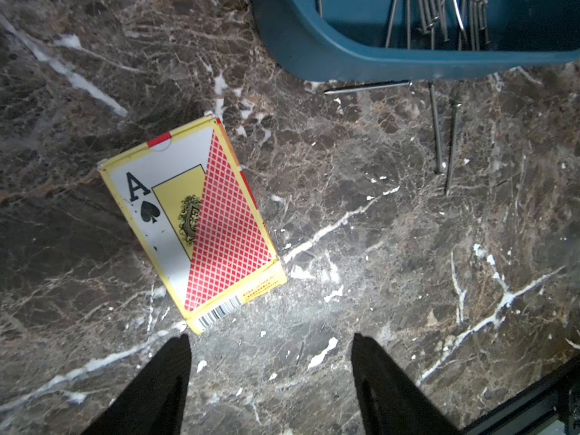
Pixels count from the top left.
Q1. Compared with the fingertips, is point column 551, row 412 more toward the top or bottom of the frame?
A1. Bottom

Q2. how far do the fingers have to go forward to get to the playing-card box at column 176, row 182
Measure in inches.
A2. About 2.5 in

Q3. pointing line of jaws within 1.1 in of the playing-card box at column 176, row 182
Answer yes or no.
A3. No

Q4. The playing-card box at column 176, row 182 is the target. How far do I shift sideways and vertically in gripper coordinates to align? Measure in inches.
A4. 2.1 in to the left / 1.5 in up

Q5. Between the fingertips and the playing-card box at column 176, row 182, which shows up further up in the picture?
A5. The playing-card box at column 176, row 182

